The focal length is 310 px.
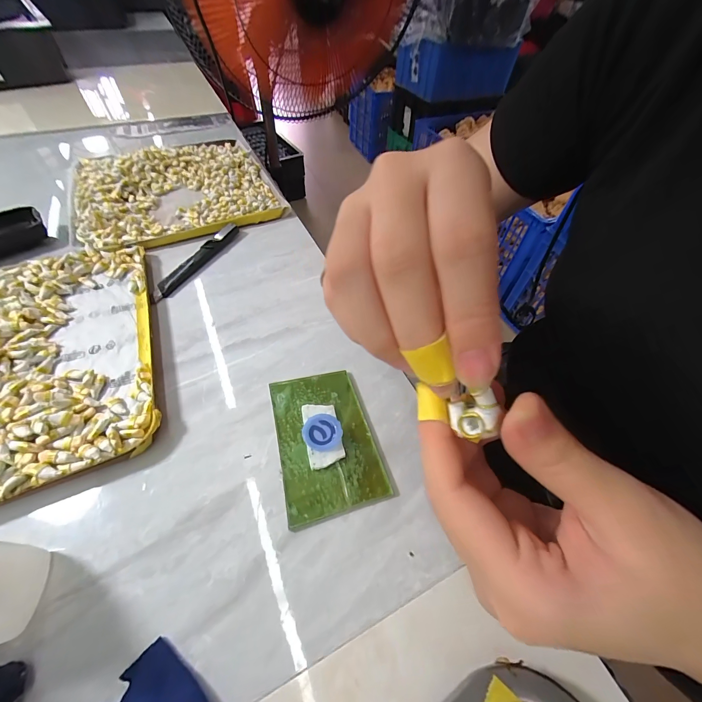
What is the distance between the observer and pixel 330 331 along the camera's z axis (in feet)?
0.96

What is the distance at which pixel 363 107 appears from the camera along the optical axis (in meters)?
1.93

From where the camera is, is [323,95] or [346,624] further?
[323,95]

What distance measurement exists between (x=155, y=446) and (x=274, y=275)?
19.5cm

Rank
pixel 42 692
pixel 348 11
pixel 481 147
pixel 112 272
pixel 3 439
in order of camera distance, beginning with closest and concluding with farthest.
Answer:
pixel 42 692 → pixel 3 439 → pixel 481 147 → pixel 112 272 → pixel 348 11

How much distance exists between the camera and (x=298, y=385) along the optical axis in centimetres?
24.9

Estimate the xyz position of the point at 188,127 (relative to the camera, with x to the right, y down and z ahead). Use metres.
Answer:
(-0.285, -0.392, 0.543)

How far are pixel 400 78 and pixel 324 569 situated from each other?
218.2cm

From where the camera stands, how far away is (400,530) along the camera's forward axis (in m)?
0.20

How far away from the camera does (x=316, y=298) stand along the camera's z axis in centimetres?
31.9

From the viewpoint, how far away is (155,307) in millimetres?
297

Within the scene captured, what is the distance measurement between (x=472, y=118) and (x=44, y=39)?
1.68 meters

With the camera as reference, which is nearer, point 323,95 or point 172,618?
point 172,618

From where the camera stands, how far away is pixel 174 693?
0.15m

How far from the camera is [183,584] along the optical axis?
17.5 cm

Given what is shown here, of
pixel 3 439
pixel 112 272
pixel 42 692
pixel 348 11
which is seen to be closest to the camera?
pixel 42 692

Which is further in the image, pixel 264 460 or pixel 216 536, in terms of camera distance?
pixel 264 460

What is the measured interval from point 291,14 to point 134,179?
1.469ft

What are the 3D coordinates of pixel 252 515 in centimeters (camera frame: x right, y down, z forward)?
(-6.2, 10.5, 19.7)

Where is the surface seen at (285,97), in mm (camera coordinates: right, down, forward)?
(-132, -514, 628)

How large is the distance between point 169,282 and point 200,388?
0.13 m

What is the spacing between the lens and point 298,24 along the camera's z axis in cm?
51.9

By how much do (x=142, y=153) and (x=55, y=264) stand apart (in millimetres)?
214
